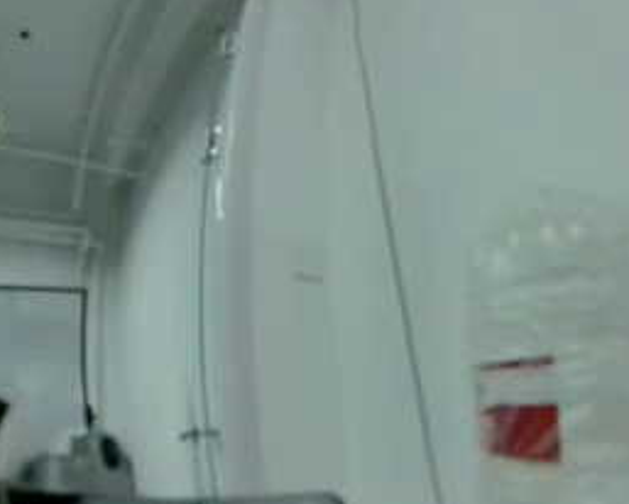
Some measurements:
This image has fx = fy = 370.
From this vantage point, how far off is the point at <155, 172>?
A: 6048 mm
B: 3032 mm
B
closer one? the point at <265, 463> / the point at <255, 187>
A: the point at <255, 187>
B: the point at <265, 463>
B
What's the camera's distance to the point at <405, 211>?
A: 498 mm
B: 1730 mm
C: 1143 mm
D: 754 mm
D
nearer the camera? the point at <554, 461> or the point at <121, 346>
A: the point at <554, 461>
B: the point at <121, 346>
A
